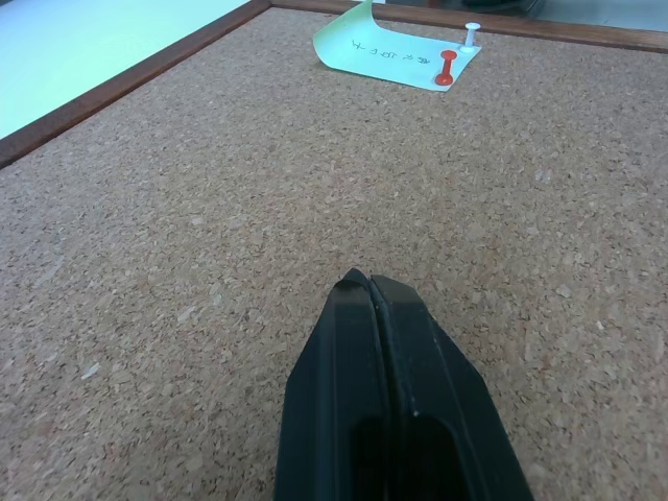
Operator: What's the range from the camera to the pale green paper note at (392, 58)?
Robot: approx. 19.8 centimetres
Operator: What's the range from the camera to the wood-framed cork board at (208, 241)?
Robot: approx. 12.8 centimetres
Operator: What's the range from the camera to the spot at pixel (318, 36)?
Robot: approx. 20.3 centimetres
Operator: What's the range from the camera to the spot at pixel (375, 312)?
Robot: approx. 8.1 centimetres
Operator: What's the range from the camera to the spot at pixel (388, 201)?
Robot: approx. 13.2 centimetres
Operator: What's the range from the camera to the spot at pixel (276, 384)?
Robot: approx. 9.5 centimetres
